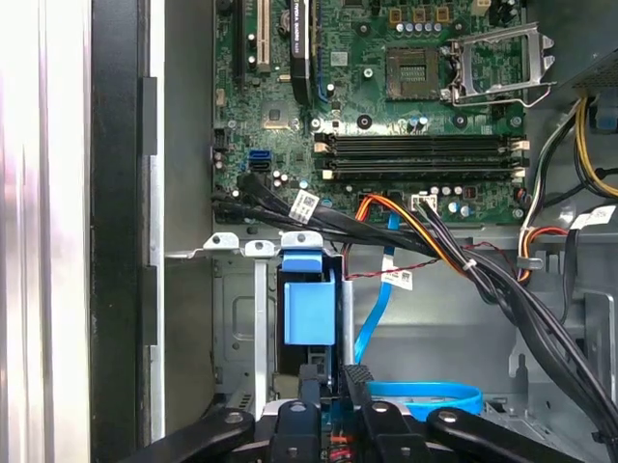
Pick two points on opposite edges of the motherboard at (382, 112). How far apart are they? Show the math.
Actual span ≈ 24.5 cm
Opposite edges: (215, 112), (523, 112)
Span in pixels = 523 - 215 = 308 px
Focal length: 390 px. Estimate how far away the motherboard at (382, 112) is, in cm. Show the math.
Distance = focal length * actual span / span in pixels = 390 * 24.5 / 308 = 31.0 cm
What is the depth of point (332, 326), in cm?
16.3
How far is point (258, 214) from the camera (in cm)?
25.2
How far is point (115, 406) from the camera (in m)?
0.148
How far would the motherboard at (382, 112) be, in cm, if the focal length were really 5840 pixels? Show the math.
Distance = focal length * actual span / span in pixels = 5840 * 24.5 / 308 = 464.5 cm
